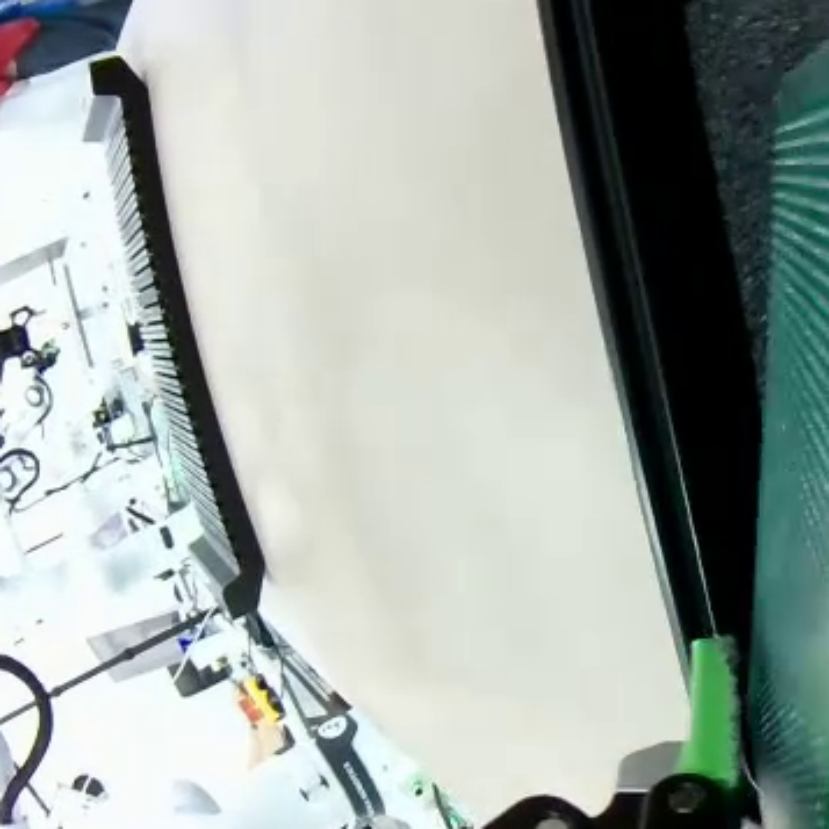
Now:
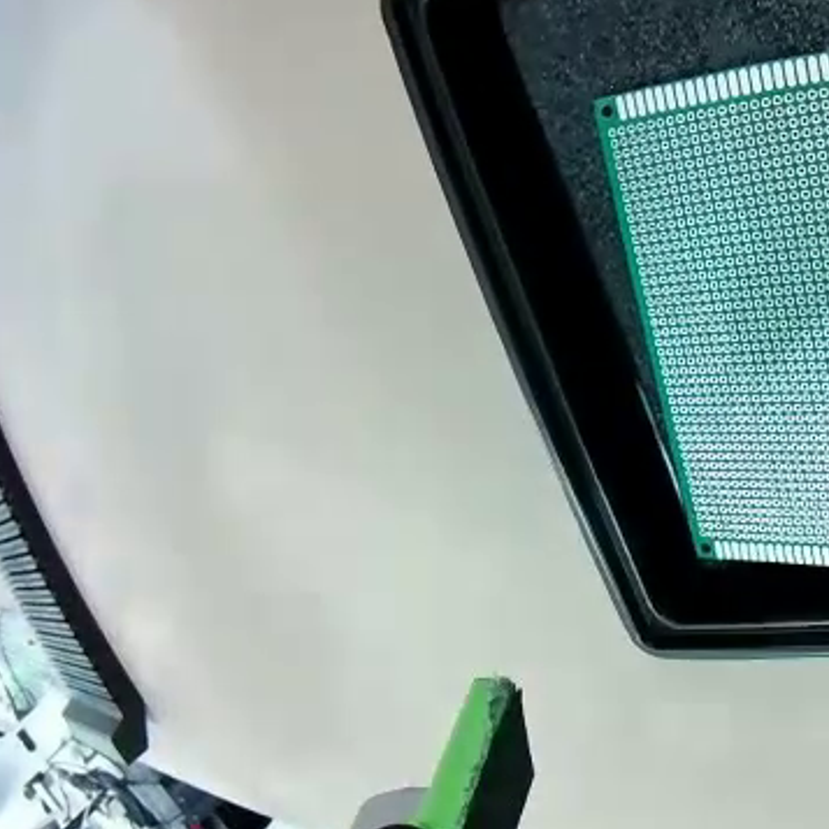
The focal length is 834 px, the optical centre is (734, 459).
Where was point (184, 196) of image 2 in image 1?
[354, 119]
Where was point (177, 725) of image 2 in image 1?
[289, 598]
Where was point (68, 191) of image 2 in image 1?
[257, 73]
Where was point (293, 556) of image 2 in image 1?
[409, 513]
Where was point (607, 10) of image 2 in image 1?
[821, 45]
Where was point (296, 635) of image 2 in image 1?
[401, 581]
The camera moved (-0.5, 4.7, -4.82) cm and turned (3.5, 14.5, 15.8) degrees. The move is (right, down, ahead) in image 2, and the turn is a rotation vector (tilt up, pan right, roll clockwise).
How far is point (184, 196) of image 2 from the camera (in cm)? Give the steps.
Match in image 1: (354, 119)
Lens distortion: too large to triangulate
Depth by eye: about 26.8 cm
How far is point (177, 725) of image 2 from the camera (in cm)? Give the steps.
Match in image 1: (289, 598)
Lens distortion: too large to triangulate
Depth by eye: about 54.1 cm
